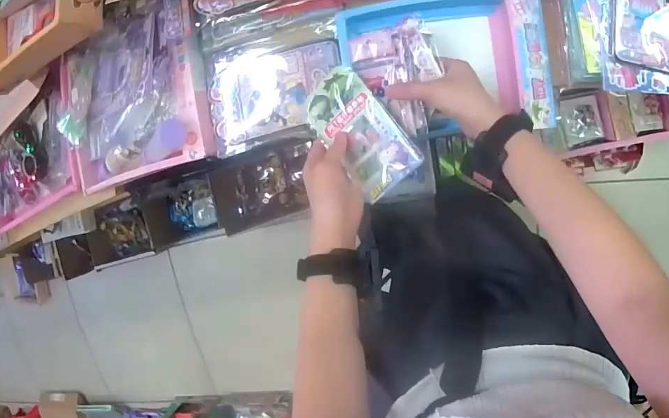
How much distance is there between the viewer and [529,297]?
0.436 meters

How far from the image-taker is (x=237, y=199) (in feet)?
4.149

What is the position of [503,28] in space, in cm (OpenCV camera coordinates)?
(18.1, -22.1, 45.3)

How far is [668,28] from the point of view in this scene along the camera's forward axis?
0.349 meters

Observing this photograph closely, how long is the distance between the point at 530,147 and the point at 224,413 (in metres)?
1.471

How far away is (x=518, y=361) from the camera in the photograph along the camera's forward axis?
33.7 cm

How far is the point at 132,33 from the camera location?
48.0 centimetres

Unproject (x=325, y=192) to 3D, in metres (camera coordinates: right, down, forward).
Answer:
(-0.009, -0.016, 0.429)

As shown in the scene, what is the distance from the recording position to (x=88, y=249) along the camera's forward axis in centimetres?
124.5

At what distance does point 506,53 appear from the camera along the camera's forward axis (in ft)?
1.512

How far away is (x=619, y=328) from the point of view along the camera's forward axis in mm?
265

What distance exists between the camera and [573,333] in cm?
35.5

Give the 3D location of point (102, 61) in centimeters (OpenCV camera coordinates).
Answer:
(-30.5, -19.8, 47.6)
